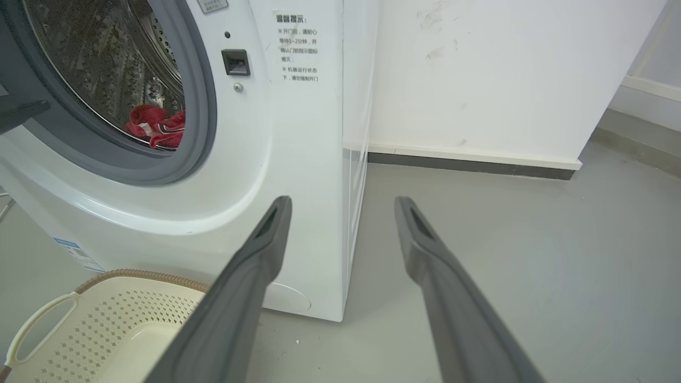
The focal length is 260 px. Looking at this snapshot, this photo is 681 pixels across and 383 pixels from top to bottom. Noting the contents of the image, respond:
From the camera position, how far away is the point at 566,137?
760 mm

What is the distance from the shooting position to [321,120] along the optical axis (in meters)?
0.23

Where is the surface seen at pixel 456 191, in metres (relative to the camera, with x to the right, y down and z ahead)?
(0.376, 0.014, 0.820)

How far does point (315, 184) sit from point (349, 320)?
367mm

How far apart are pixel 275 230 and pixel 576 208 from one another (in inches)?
38.68

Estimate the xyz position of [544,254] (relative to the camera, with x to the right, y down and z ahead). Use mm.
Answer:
(510, 166, 627)

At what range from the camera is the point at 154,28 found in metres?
0.62

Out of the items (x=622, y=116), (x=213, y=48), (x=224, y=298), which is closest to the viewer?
(x=224, y=298)

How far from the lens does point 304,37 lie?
19.1 centimetres

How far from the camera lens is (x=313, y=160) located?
26.2 cm

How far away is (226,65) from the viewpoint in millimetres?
234

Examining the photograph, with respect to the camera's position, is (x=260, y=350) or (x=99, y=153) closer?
(x=99, y=153)

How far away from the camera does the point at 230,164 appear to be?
31.2 centimetres

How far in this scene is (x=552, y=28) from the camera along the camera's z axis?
614 mm

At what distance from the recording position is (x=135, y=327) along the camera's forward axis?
49.9cm

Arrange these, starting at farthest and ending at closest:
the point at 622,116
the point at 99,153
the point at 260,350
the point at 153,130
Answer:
the point at 622,116 → the point at 260,350 → the point at 153,130 → the point at 99,153

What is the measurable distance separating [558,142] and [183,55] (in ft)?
3.21

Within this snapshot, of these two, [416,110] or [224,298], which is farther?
[416,110]

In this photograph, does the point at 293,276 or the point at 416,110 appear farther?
the point at 416,110

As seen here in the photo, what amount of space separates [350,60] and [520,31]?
0.66m

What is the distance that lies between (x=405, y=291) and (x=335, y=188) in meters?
0.40

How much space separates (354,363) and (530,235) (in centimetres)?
55.5

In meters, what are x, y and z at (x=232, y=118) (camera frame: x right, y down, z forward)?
(-0.108, -0.071, 0.271)
